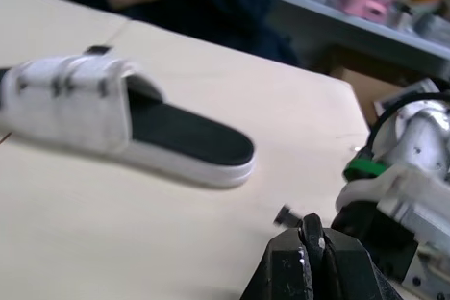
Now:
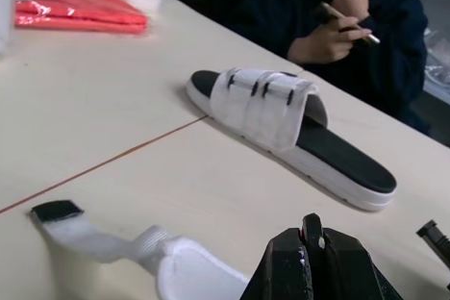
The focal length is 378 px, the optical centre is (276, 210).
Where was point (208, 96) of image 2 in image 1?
[0, 109]
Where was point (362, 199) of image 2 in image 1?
[223, 177]
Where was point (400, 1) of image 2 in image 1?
out of view
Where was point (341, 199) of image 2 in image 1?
[202, 183]
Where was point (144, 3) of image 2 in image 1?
out of view
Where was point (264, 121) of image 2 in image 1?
[83, 124]
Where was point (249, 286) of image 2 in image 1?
on the gripper
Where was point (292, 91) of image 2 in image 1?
[103, 80]
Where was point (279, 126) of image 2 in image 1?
[102, 125]
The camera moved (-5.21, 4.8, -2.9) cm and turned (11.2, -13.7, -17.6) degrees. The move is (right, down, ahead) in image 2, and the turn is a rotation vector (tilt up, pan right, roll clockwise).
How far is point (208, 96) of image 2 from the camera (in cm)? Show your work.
Same point in image 1: (0, 109)
Lens distortion: too large to triangulate
Depth by eye ≈ 40.4 cm
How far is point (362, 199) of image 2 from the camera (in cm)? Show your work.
Same point in image 1: (223, 177)
Lens distortion: small
Without the rotation = (223, 177) rotated by (-11.2, 13.7, 17.6) degrees = (314, 250)
Disparity in y = 250 − 199 = 51 px
Pixels from centre = 250 − 210 = 40 px
Depth = (focal length × move down − pixels from centre × move ahead) ÷ disparity = (378 × 4.8 − 40 × (-2.9)) ÷ 51 = (1814.4 − (-116)) ÷ 51 = 1930.4 ÷ 51 = 37.9 cm
